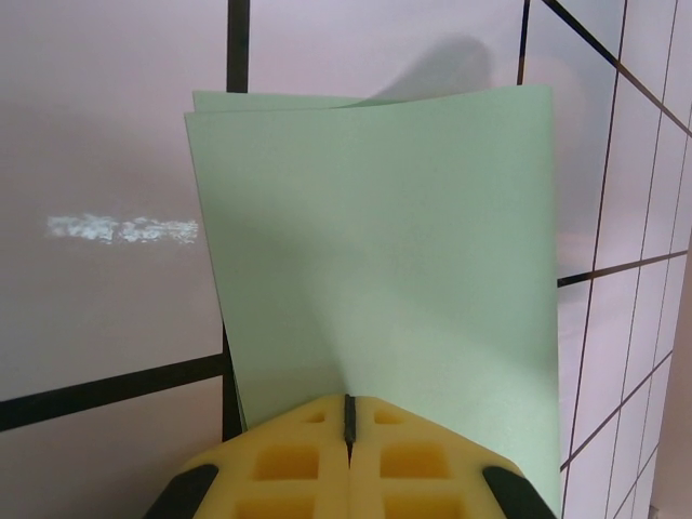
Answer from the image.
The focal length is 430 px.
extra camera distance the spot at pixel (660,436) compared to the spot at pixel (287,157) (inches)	15.7
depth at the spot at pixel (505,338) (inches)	4.6
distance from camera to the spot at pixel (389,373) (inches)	3.9
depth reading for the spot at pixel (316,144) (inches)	3.2
